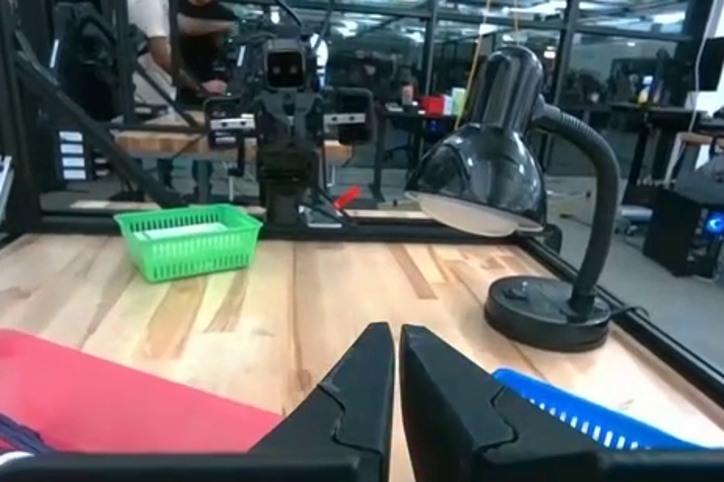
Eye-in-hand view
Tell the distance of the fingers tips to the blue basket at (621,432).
25.9 cm away.
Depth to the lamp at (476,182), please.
I'd estimate 43.0 cm.
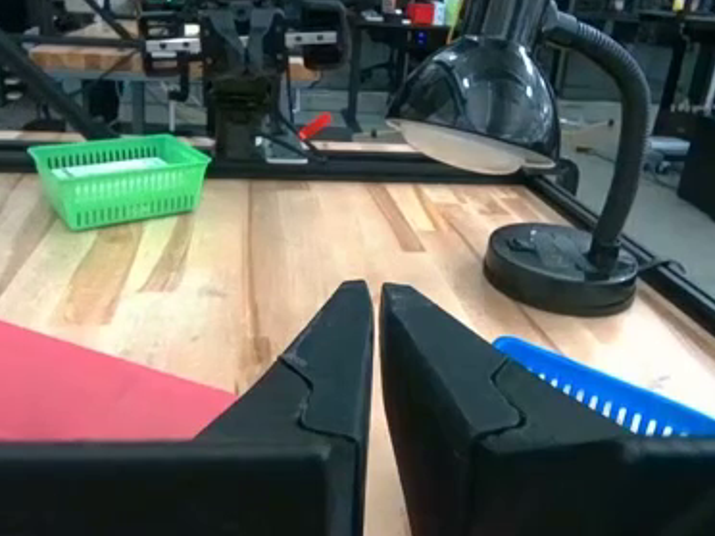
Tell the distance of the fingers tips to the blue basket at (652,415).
25.9 cm away.
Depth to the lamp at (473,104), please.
I'd estimate 43.0 cm.
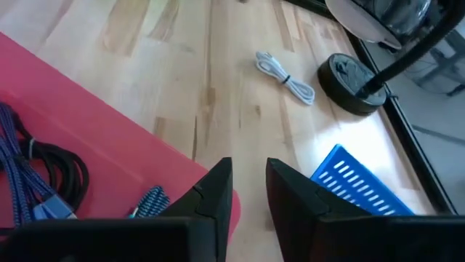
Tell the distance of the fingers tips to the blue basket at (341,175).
19.6 cm away.
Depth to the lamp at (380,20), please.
I'd estimate 25.5 cm.
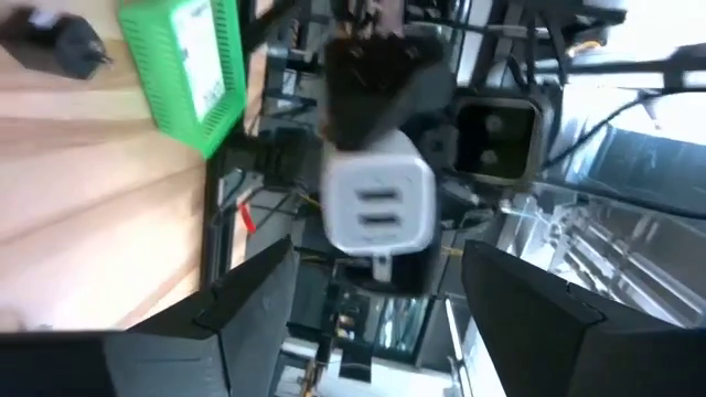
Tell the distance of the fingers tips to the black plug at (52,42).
23.9 cm away.
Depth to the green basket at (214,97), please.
I'd estimate 40.5 cm.
